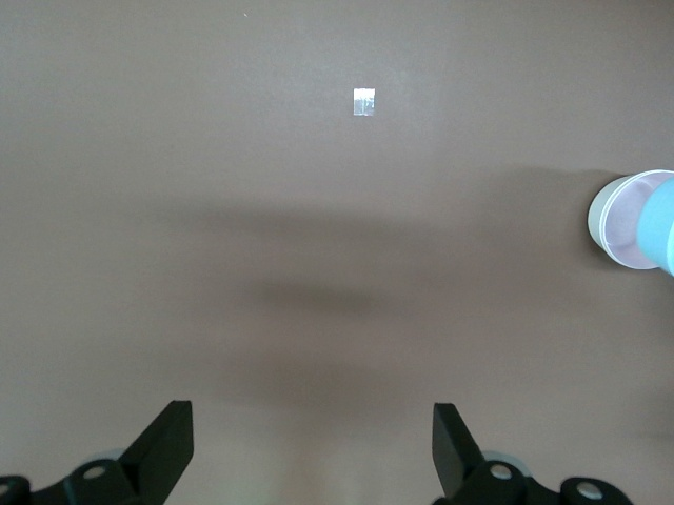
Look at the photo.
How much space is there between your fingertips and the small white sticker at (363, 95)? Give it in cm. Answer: roughly 40.3 cm
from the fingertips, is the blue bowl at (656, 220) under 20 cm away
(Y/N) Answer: N
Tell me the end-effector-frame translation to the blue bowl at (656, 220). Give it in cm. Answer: right by 34.5 cm / up by 7.8 cm / forward by 27.3 cm
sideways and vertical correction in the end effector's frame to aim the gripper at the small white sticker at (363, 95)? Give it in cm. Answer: right by 3.7 cm / up by 22.3 cm
